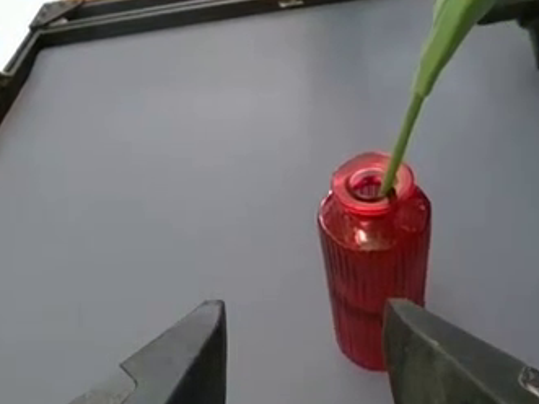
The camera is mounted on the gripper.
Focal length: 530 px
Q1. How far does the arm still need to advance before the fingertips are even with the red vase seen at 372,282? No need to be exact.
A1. about 5 inches

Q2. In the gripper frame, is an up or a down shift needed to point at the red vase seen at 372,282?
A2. down

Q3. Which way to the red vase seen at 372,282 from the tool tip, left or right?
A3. right

